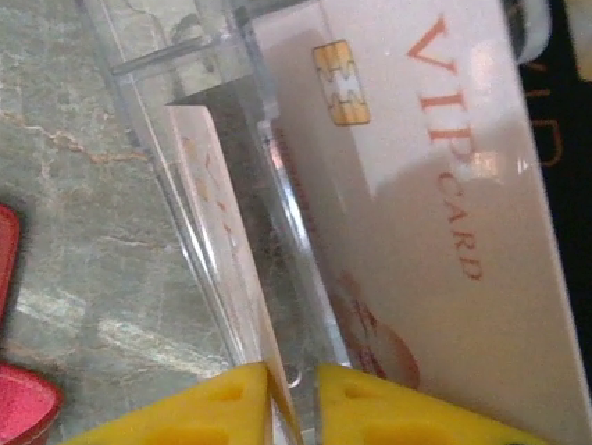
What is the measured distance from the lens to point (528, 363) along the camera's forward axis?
64 millimetres

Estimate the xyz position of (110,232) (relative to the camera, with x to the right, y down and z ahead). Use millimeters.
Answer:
(-43, 2, 127)

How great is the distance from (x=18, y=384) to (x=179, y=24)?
9.6cm

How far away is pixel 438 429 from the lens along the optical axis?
0.236ft

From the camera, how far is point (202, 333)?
0.14 m

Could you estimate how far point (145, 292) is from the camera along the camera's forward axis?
0.13 metres

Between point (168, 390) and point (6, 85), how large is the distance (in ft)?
0.27

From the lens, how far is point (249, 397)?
79 millimetres

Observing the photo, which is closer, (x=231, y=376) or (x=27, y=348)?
(x=231, y=376)

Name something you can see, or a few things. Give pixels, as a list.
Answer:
- pale credit card (214,202)

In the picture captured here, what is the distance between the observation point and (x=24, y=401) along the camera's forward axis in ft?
0.45

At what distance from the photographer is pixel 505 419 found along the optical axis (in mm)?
71

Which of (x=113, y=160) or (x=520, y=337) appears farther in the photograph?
(x=113, y=160)

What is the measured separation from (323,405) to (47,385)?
8.9 centimetres

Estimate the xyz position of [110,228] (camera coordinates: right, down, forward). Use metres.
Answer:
(-0.043, 0.001, 0.127)

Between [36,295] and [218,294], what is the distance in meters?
0.04

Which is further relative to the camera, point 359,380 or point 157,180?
point 157,180

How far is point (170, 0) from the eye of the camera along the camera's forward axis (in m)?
0.11
